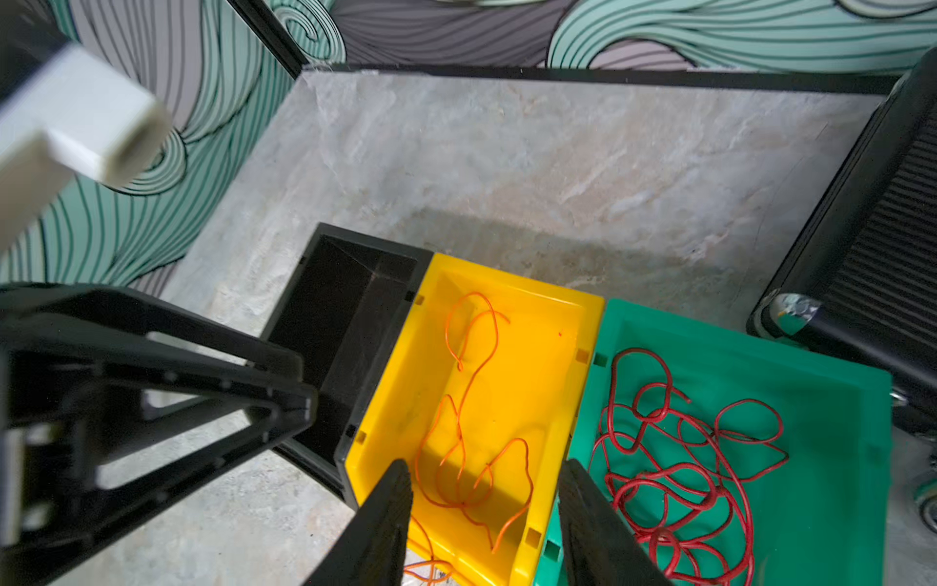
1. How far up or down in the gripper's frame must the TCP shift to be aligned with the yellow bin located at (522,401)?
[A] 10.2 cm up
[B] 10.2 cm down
[B] 10.2 cm down
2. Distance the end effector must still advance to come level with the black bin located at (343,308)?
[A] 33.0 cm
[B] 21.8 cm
[B] 21.8 cm
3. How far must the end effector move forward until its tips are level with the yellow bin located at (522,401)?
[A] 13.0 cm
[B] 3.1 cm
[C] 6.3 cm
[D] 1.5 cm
[A] 13.0 cm
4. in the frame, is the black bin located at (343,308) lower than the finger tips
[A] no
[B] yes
[A] no
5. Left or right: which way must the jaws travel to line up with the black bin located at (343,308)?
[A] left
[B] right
[A] left
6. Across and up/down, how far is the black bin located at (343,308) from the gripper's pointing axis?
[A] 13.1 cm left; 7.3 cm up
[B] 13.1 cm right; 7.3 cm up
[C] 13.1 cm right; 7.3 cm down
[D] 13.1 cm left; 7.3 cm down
[D] 13.1 cm left; 7.3 cm down
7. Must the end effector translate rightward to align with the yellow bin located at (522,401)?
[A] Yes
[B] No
[A] Yes
